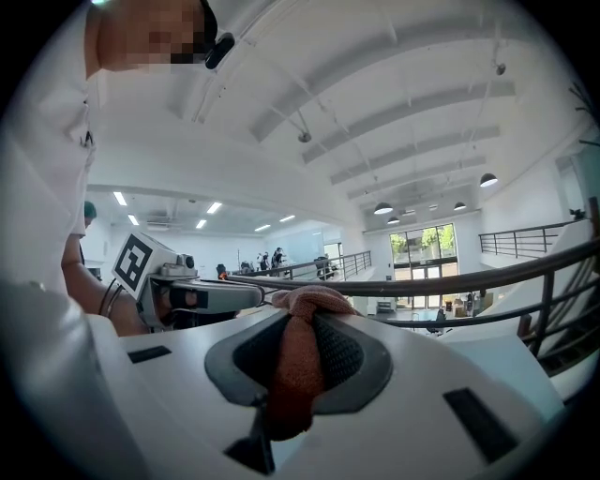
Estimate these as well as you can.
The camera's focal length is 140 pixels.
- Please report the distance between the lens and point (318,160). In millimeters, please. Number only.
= 3523
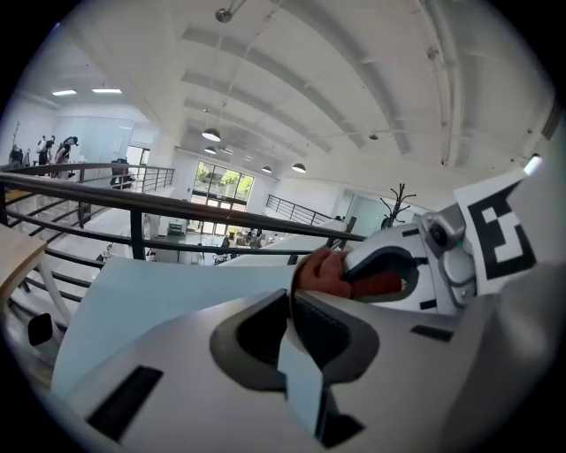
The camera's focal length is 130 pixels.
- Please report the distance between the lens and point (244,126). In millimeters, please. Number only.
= 4222
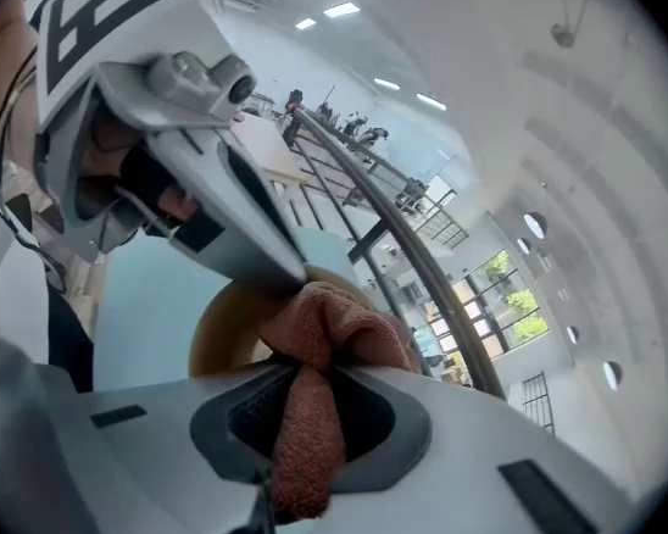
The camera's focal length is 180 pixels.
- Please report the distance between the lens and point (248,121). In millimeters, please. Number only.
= 1227
